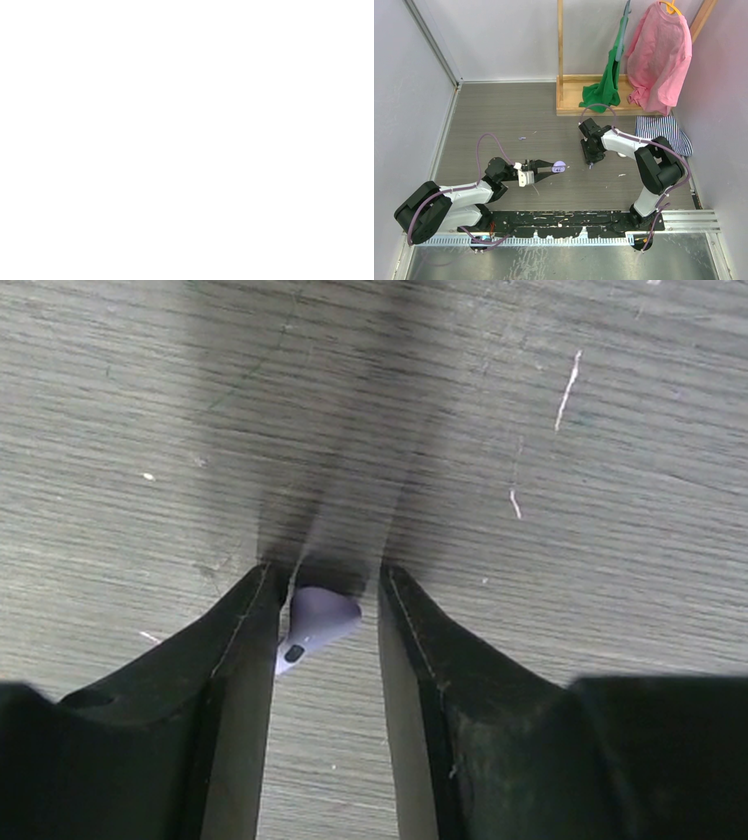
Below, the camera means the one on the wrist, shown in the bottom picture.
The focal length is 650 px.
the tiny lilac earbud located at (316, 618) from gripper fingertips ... 0.9 centimetres.
